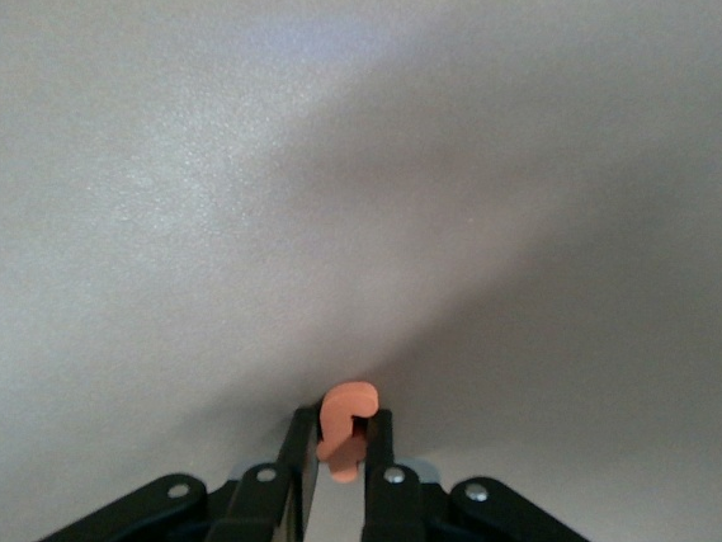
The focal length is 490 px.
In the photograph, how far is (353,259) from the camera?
14.9cm

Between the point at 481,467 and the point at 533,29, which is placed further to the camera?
the point at 481,467

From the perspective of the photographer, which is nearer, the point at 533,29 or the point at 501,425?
the point at 533,29

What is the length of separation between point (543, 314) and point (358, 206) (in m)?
0.066

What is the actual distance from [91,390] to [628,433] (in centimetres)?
17.6

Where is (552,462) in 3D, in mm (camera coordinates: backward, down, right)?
(-160, 63, 63)

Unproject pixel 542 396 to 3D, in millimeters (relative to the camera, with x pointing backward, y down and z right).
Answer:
(-156, 40, 58)

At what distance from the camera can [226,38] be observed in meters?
0.137

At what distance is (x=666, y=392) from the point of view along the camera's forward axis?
0.503 feet

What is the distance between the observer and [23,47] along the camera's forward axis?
0.140 m

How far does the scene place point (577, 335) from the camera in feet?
0.494

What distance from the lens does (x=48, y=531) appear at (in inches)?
6.95

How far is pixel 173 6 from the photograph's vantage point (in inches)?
5.34

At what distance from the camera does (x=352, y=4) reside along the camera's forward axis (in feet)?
0.437

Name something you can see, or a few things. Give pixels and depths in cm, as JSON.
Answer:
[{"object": "orange letter", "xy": [343, 428], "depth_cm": 15.7}]

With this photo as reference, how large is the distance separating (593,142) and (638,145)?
0.013 metres

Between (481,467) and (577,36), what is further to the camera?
(481,467)

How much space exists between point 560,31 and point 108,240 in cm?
14.5
